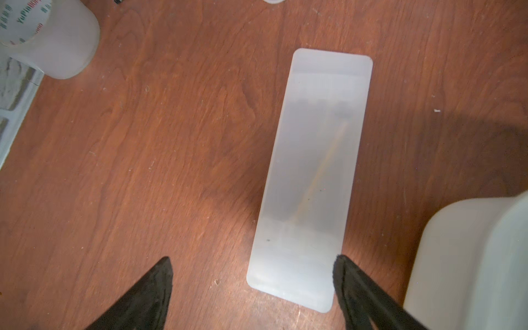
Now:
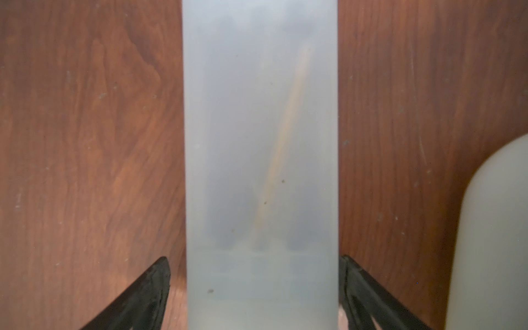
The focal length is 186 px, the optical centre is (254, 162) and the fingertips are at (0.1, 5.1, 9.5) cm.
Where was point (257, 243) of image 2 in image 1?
[299, 220]
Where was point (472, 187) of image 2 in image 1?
[429, 224]
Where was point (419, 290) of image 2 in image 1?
[390, 284]
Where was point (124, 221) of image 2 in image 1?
[212, 193]
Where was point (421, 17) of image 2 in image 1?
[414, 121]
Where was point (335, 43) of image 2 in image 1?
[361, 123]
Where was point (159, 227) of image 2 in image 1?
[233, 202]
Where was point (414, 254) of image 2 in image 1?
[391, 260]
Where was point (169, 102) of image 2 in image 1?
[257, 132]
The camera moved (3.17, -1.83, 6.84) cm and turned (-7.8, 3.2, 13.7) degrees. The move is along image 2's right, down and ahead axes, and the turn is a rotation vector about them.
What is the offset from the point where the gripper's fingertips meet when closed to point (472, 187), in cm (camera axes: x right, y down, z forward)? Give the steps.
Match in image 1: (429, 224)
Lens distortion: small
With the camera's turn undone = (429, 224) rotated by (7.8, -3.2, -13.7) degrees = (413, 156)
Shift in x = 413 - 472 = -59 px
Pixels from centre = 413 - 254 = 159 px
Depth = (focal length * move right - pixels from centre * move ahead) / shift = (186 * 3.17 - 159 * 6.84) / (-59) = (589.62 - 1087.56) / (-59) = -497.94 / (-59) = 8.4 cm
Right of the camera = (x - centre x) * depth / focal length = (472 - 254) * 8.4 / 186 = 9.8 cm
Down from the camera = (y - centre y) * depth / focal length = (187 - 162) * 8.4 / 186 = 1.1 cm
From the fingertips = (right, down, depth) - fingertips = (9.8, 1.1, 8.4) - (0.1, 5.1, 9.5) = (9.7, -4.0, -1.1) cm
Between the fingers? no
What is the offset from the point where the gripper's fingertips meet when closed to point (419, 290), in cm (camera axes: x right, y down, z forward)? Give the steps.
Match in image 1: (390, 284)
Lens distortion: small
With the camera's turn undone = (390, 284) rotated by (7.8, -3.2, -13.7) degrees = (386, 217)
Shift in y = 217 - 290 = -73 px
Pixels from centre = 217 - 162 = 55 px
Depth = (focal length * move down - pixels from centre * move ahead) / shift = (186 * (-1.83) - 55 * 6.84) / (-73) = (-340.38 - 376.2) / (-73) = -716.58 / (-73) = 9.8 cm
Right of the camera ~ 8.8 cm
Down from the camera ~ 6.3 cm
From the fingertips = (right, down, depth) - fingertips = (8.8, 6.3, 9.8) - (0.1, 5.1, 9.5) = (8.7, 1.2, 0.3) cm
Between the fingers? no
